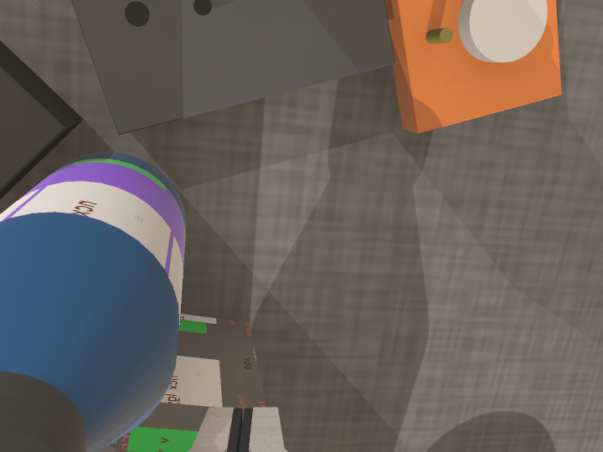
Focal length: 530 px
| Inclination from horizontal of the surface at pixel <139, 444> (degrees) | 0 |
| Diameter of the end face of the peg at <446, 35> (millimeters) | 5 |
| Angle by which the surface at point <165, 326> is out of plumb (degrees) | 30 |
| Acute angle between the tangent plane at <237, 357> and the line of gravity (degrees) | 0 |
